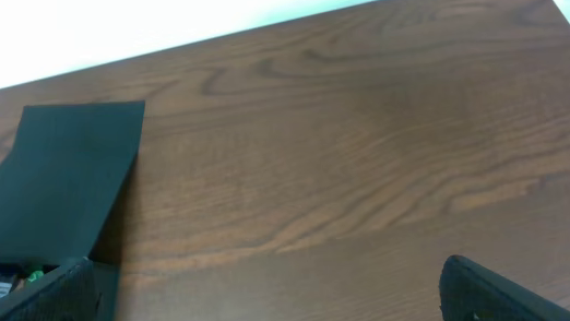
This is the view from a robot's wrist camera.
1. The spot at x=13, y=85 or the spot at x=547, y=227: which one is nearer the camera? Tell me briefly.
Going with the spot at x=547, y=227.
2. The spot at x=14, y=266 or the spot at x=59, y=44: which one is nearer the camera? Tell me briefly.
Going with the spot at x=14, y=266.
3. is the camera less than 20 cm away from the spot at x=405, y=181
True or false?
false
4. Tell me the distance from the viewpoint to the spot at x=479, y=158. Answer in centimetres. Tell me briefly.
47.8 cm or so.
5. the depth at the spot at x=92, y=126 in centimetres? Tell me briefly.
Looks like 51.8 cm.
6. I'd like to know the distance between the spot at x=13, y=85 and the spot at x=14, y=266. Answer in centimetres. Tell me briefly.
roughly 33.0 cm
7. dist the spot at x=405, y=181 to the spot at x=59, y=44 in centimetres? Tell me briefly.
Straight line: 55.3 cm.
